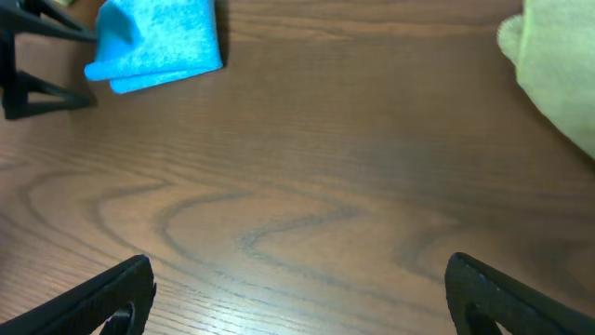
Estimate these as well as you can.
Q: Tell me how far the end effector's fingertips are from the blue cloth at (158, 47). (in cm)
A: Roughly 33.2 centimetres
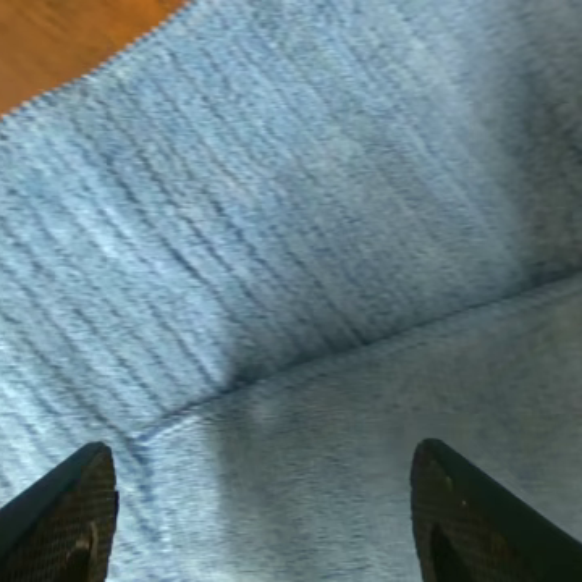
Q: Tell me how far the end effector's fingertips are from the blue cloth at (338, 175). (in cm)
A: Roughly 7.9 centimetres
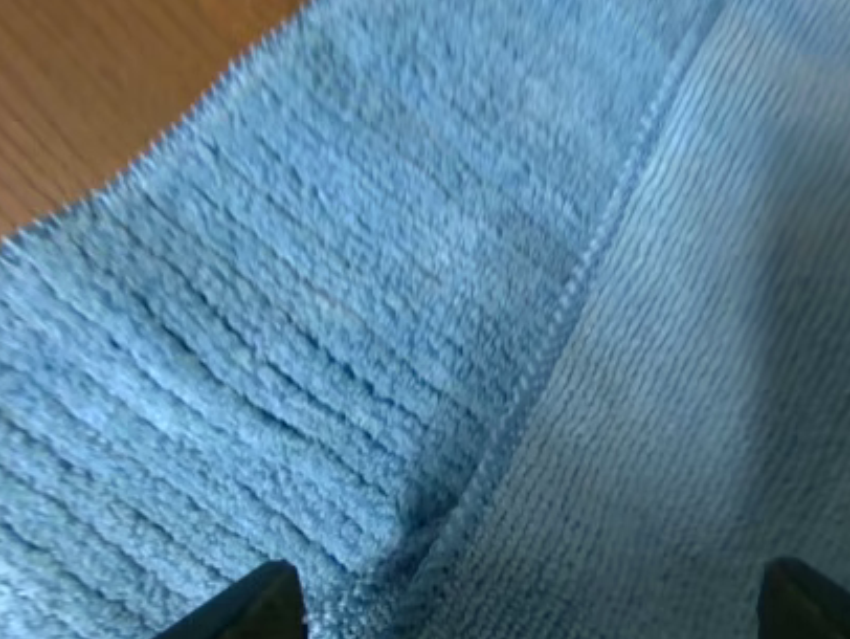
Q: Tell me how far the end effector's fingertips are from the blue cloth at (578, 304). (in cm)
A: Roughly 6.2 centimetres
